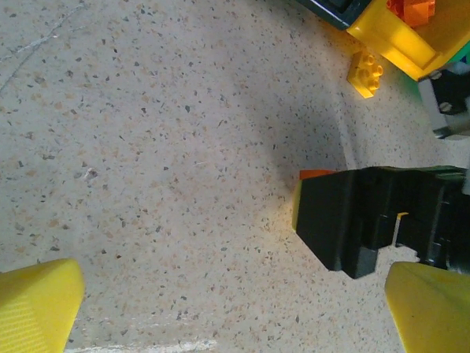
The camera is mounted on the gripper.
<question>Lateral offset, tool tip to the yellow bin at (420, 50)? [mm] Reply in plain English.</question>
<answer>Close to 166 millimetres right.</answer>
<question>Looking through the gripper camera, what's the vertical distance between the gripper's aim line and the yellow bin at (420, 50)? [mm] Reply in plain English.</question>
<answer>Approximately 40 millimetres up.</answer>
<question>Along the tool's pointing axis, how far past the tip is the yellow bin at (420, 50)? [mm] Reply in plain English.</question>
<answer>Approximately 224 millimetres.</answer>
